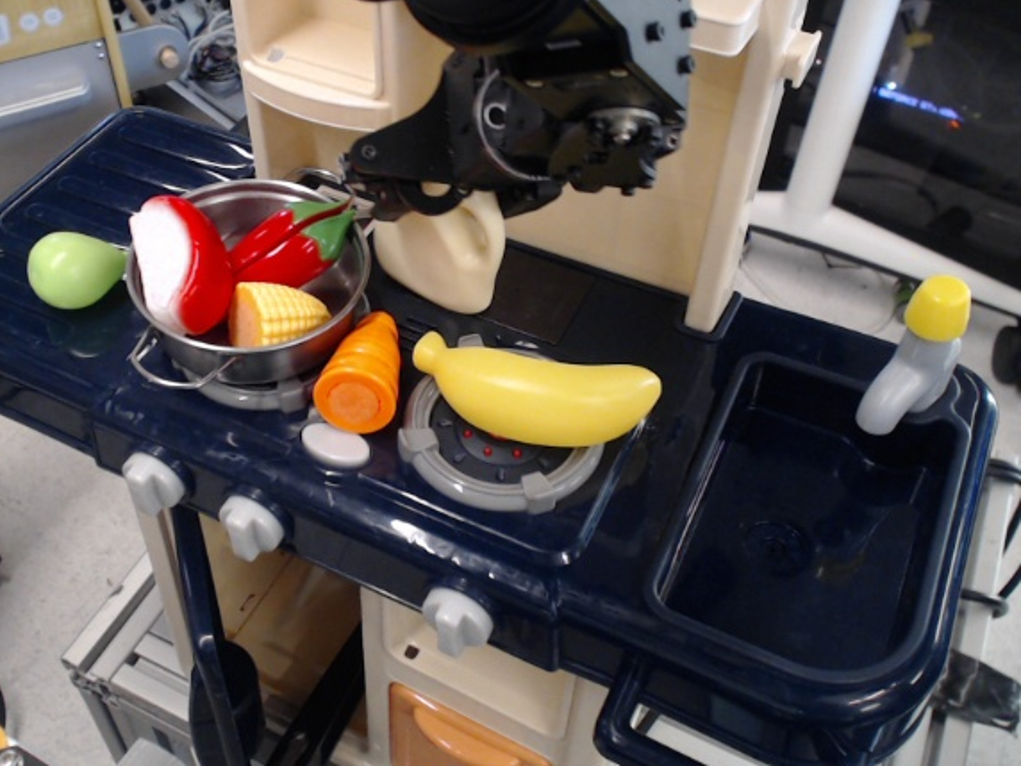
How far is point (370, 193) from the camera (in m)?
0.410
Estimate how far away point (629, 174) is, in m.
0.331
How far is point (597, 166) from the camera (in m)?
0.325
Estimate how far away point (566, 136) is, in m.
0.305
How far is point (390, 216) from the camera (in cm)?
42.2
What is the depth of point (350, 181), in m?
0.398
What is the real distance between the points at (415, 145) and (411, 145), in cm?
0.1
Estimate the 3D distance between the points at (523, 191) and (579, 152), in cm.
11.3
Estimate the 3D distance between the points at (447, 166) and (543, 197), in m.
0.047
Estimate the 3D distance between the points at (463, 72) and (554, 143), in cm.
6.1
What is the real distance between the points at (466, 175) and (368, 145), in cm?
3.6
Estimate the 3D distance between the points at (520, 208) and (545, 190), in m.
0.014
